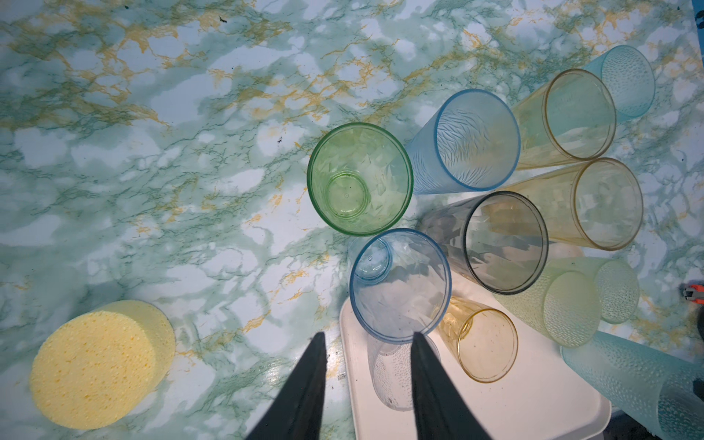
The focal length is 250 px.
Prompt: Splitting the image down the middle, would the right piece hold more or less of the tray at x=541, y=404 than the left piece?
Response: more

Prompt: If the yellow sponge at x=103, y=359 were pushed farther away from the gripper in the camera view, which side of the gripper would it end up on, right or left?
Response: left

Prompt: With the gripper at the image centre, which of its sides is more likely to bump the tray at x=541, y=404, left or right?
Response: right

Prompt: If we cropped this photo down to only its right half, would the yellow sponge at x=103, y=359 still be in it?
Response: no

